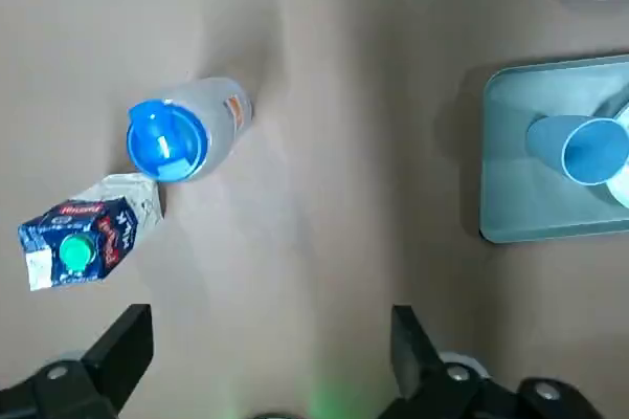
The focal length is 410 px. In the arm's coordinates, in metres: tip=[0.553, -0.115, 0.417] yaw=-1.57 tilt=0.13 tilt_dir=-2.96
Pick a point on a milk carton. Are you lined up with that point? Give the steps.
Milk carton: at (92, 233)
Where the gripper would land: (287, 139)
Offset right in the image ≈ -0.196 m
Offset up in the image ≈ -0.065 m
Image right, in the arm's axes = (cos(yaw), sin(yaw)) = (cos(-1.57), sin(-1.57)) = (0.001, -1.000)
Image up, in the arm's axes = (-sin(yaw), cos(yaw)) = (1.000, 0.001)
Move = offset right × image right + offset up × image up = -0.196 × (0.001, -1.000) + (-0.065) × (1.000, 0.001) = (-0.065, 0.196) m
Target = tip + move = (0.553, -0.115) + (-0.065, 0.196) = (0.488, 0.081) m
Distance to move = √((-0.065)² + 0.196²) = 0.206 m
Lined up (within 0.02 m)? 0.206 ≥ 0.02, so no
